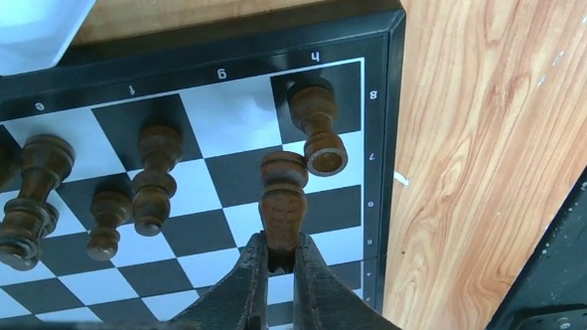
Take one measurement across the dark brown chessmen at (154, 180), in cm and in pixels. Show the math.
Real size ≈ 1.3 cm
Edge pixels: (135, 178), (175, 184)
Apparent size = √((175 - 135)² + (184 - 178)²) = 40 px
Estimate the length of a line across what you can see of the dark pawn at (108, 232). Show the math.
Real size ≈ 2.9 cm
Edge pixels: (106, 260), (112, 191)
Apparent size = √((112 - 106)² + (260 - 191)²) = 69 px
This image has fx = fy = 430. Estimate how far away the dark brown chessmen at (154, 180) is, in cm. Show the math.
Depth = focal length · real size / apparent size = 430 · 1.3 / 40 = 14.0 cm
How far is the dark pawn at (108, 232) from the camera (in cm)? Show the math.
Depth = focal length · real size / apparent size = 430 · 2.9 / 69 = 18.1 cm
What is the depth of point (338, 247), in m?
0.228
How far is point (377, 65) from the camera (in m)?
0.148
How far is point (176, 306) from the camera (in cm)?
25.4
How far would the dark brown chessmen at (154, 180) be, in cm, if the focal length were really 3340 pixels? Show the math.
Depth = focal length · real size / apparent size = 3340 · 1.3 / 40 = 108.5 cm
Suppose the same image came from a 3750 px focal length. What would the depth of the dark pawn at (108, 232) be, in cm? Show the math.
Depth = focal length · real size / apparent size = 3750 · 2.9 / 69 = 157.6 cm
